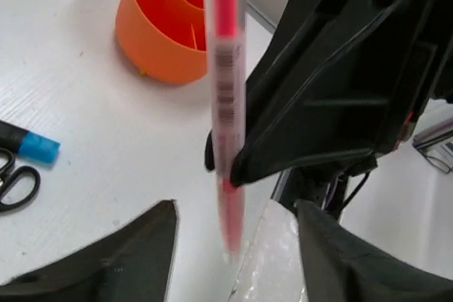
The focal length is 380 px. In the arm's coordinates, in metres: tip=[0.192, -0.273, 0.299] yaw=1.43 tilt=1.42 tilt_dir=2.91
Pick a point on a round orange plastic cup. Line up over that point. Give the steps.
Round orange plastic cup: at (159, 16)
Spot straight below the gripper: (236, 207)
Offset right in the image: about 0.001 m
Offset up in the image: about 0.331 m
Image right, in the arm's axes = (cos(yaw), sin(yaw)) = (cos(1.43), sin(1.43)) = (0.140, 0.990)
Image up, in the arm's axes = (-sin(yaw), cos(yaw)) = (-0.990, 0.140)
Move = offset right * image right + offset up * image up = 0.001 * (0.140, 0.990) + 0.331 * (-0.990, 0.140) = (-0.328, 0.047) m
Goal = tip + move = (0.192, -0.273) + (-0.328, 0.047) = (-0.136, -0.226) m
Length of the move = sqrt((-0.328)^2 + 0.047^2) = 0.331 m
Lined up already (within 0.02 m)? 0.331 >= 0.02, so no
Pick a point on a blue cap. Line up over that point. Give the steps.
Blue cap: at (40, 149)
Spot straight below the gripper: (236, 207)
Offset right in the image: about -0.081 m
Offset up in the image: about 0.145 m
Image right, in the arm's axes = (cos(yaw), sin(yaw)) = (cos(1.43), sin(1.43)) = (0.140, 0.990)
Image up, in the arm's axes = (-sin(yaw), cos(yaw)) = (-0.990, 0.140)
Move = offset right * image right + offset up * image up = -0.081 * (0.140, 0.990) + 0.145 * (-0.990, 0.140) = (-0.155, -0.060) m
Goal = tip + move = (0.192, -0.273) + (-0.155, -0.060) = (0.037, -0.333) m
Length of the move = sqrt((-0.155)^2 + (-0.060)^2) = 0.166 m
Lined up already (within 0.02 m)? 0.166 >= 0.02, so no
